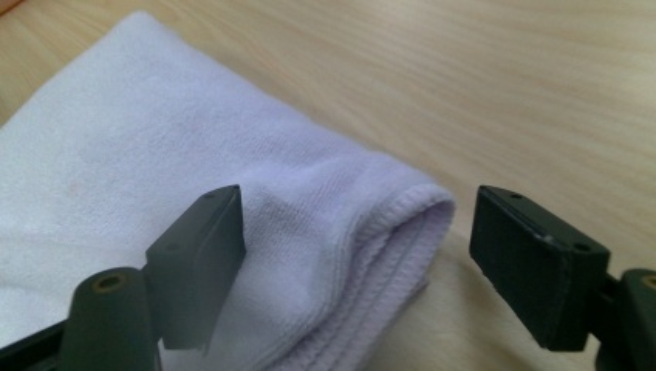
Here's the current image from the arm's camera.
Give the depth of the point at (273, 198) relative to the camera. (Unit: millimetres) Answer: Close to 113 millimetres.
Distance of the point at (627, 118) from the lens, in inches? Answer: 5.1 inches or so.
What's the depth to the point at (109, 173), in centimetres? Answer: I'd say 15.5 centimetres.
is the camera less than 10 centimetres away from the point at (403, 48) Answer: no
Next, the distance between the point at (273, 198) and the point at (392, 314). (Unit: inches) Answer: The distance is about 2.0 inches.
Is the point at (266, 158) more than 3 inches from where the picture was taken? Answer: yes
